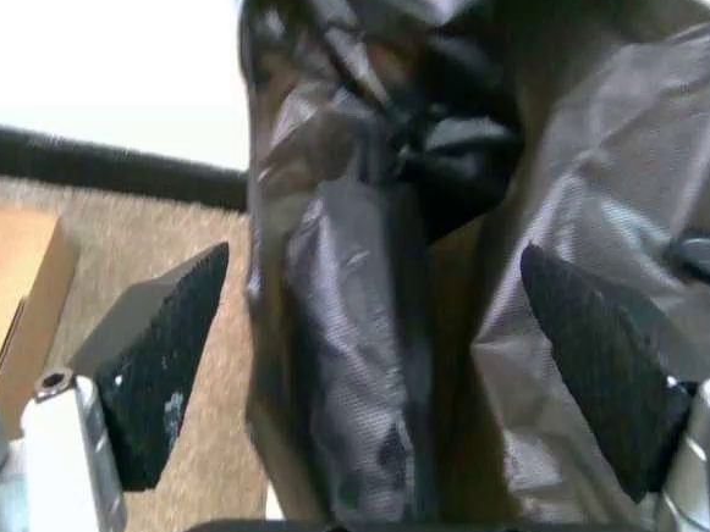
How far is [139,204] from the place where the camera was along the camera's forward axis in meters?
0.446

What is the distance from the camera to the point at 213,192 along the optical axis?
45.9 cm

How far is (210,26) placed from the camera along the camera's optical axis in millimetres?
345

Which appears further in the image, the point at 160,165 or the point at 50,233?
the point at 160,165

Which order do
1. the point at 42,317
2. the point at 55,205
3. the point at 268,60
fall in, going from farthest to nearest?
the point at 55,205 → the point at 42,317 → the point at 268,60

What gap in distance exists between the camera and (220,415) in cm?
37.0

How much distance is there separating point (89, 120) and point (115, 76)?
0.175 ft

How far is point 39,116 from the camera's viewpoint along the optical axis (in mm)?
378

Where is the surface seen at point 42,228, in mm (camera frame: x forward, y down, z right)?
(339, -25, -277)

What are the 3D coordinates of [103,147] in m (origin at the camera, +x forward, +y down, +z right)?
(0.407, -0.095, -0.266)

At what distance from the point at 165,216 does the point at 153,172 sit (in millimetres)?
39

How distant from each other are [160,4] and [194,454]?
296 millimetres

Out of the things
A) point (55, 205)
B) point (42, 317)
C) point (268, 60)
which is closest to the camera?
point (268, 60)

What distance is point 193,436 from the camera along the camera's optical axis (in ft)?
1.165

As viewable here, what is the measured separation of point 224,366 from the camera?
1.284 feet

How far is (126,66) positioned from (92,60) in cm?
2.9

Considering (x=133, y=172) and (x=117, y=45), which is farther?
(x=133, y=172)

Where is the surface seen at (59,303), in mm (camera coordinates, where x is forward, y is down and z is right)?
(362, 26, -278)

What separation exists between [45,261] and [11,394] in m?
0.086

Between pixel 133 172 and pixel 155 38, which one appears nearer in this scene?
pixel 155 38

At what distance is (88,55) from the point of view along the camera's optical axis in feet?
1.139

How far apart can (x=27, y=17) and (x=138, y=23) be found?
0.089 m

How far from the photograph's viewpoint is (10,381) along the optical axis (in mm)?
295
